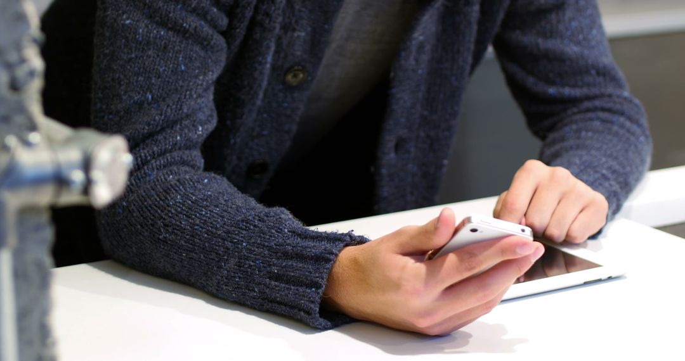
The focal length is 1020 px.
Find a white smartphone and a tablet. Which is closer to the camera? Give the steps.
White smartphone: at (479, 232), depth ≈ 79.1 cm
Tablet: at (562, 271), depth ≈ 94.8 cm
Compare the depths: 79.1 < 94.8
Closer: white smartphone
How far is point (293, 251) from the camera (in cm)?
89.3
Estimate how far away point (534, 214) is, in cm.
103.1
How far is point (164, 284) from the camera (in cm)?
97.0
